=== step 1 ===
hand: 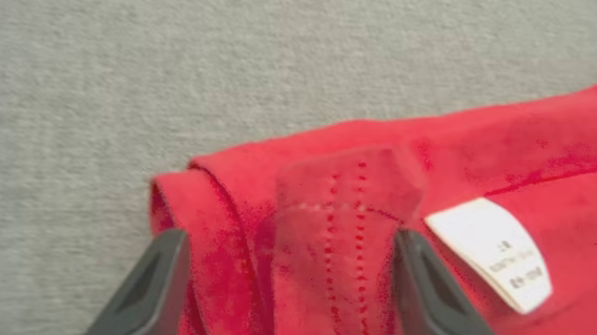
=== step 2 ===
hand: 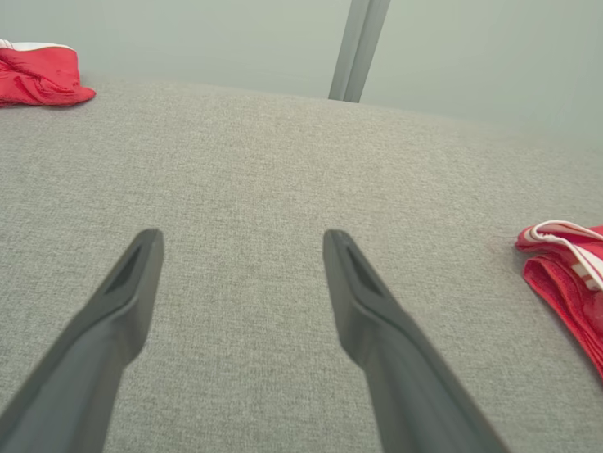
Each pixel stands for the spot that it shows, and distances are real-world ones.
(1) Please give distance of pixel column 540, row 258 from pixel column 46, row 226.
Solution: Somewhere around 31.3 cm.
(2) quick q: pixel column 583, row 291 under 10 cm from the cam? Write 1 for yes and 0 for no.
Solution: 0
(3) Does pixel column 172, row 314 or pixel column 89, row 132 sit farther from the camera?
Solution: Farther: pixel column 89, row 132
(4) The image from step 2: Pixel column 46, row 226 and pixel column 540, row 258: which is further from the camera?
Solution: The farther one is pixel column 540, row 258.
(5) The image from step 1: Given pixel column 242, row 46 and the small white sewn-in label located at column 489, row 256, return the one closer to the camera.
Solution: The nearer one is the small white sewn-in label located at column 489, row 256.
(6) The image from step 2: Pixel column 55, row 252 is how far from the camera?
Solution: Roughly 21.3 cm from the viewpoint.
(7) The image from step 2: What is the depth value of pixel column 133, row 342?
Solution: 7.9 cm or so.
